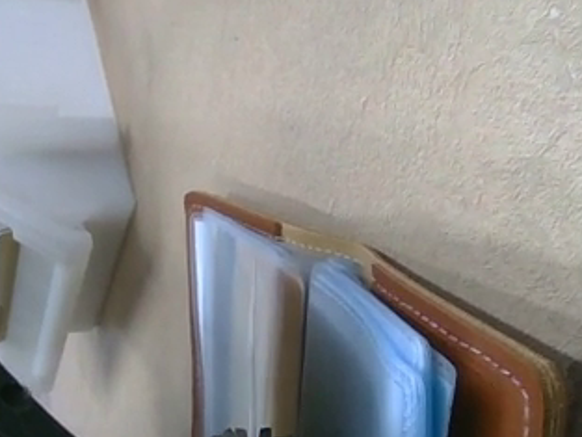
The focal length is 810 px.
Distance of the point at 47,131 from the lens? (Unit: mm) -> 314mm.
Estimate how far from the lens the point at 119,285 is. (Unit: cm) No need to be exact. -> 35cm.
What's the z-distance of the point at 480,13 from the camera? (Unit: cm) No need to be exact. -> 13cm.
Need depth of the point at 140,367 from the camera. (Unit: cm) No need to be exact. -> 32cm.
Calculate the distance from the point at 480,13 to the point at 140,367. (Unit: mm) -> 228mm.
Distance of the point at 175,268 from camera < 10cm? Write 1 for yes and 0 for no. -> 0
